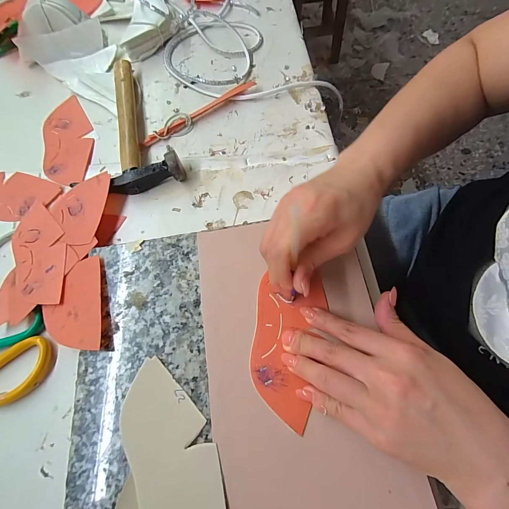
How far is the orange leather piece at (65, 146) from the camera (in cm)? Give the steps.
Opposite edges: (67, 98), (69, 184)
Actual size across the line of sight ≈ 12.3 cm
Apparent size = √((69 − 67)² + (184 − 98)²) = 86 px
Focal length ≈ 280 px
Depth = focal length × actual size / apparent size = 280 × 12.3 / 86 = 40.0 cm
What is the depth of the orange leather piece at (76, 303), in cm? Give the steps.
Opposite edges: (85, 258), (84, 350)
Actual size across the line of sight ≈ 9.4 cm
Apparent size = √((85 − 84)² + (350 − 258)²) = 92 px
Depth = focal length × actual size / apparent size = 280 × 9.4 / 92 = 28.6 cm
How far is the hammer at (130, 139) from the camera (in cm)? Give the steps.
Opposite edges: (129, 61), (124, 195)
Actual size across the line of sight ≈ 18.3 cm
Apparent size = √((129 − 124)² + (195 − 61)²) = 134 px
Depth = focal length × actual size / apparent size = 280 × 18.3 / 134 = 38.2 cm
